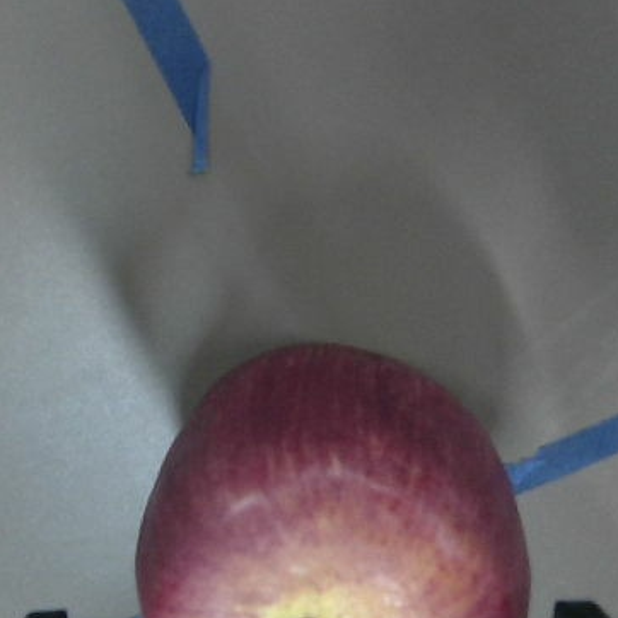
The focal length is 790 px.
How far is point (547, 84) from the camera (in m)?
0.158
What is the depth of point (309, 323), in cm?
17.8
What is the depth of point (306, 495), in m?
0.129
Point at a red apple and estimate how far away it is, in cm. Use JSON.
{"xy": [333, 560], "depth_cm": 12.6}
